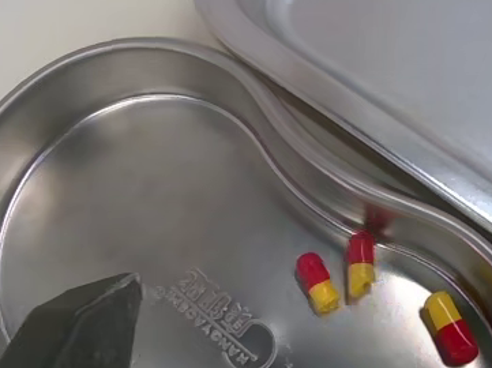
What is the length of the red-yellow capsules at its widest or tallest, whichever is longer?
0.02m.
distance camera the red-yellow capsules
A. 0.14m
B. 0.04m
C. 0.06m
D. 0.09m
A.
